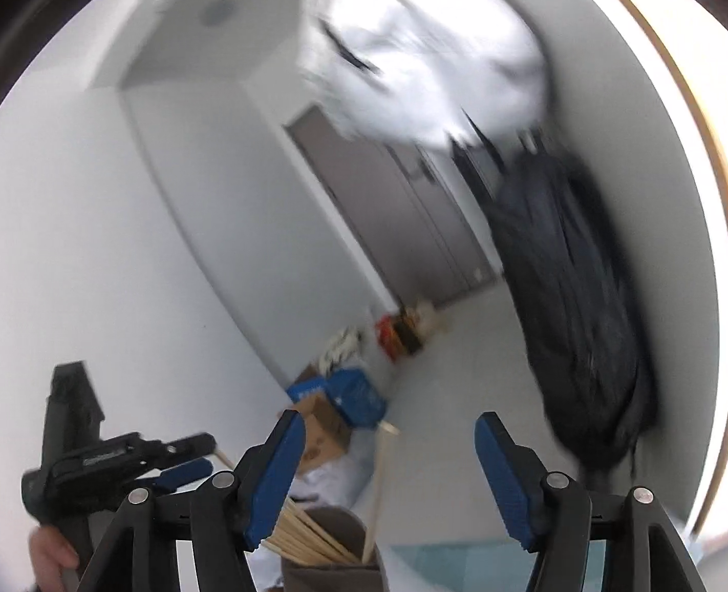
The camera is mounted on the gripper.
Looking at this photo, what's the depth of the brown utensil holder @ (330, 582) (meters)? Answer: 0.174 meters.
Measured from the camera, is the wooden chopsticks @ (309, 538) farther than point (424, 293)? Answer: No
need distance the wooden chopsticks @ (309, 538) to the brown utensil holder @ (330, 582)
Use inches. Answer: The distance is about 1.7 inches.
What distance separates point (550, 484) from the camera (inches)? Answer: It's roughly 2.4 inches from the lens.
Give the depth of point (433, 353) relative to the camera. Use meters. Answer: Roughly 1.771 meters.
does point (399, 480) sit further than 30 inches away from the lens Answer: Yes
